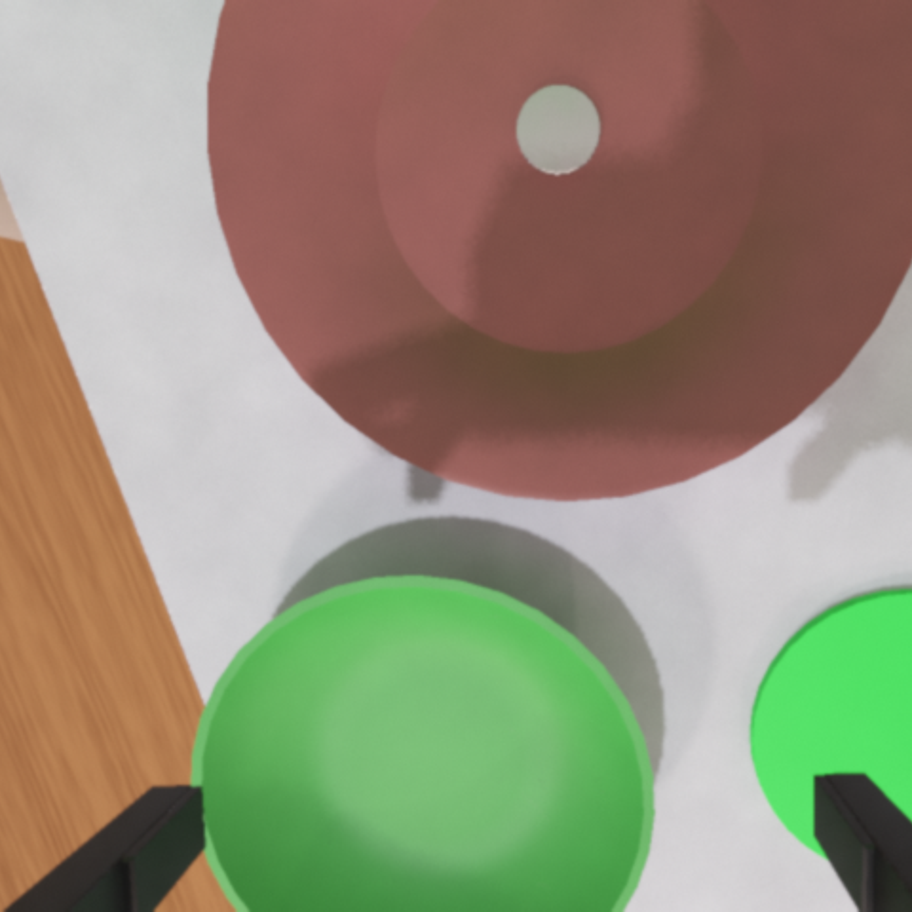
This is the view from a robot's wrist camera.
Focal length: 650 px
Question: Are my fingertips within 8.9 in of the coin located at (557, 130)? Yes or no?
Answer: yes

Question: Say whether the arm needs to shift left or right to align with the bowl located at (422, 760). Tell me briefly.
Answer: Left for the bowl located at (422, 760).

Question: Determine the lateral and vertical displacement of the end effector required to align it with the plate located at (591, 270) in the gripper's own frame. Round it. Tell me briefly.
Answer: Translate 1 in right and 4 in up.

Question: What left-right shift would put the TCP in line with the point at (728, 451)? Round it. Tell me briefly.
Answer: Just about 2 in right.

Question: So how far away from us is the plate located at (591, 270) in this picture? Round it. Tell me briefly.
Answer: I'd estimate 7 in.

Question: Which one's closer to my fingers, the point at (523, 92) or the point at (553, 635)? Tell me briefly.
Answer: The closer one is the point at (553, 635).

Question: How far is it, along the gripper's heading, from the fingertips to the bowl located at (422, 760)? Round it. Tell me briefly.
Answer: About 4 in along the axis.

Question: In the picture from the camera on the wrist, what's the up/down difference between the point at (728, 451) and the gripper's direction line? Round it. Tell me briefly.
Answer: Approximately 2 in up.

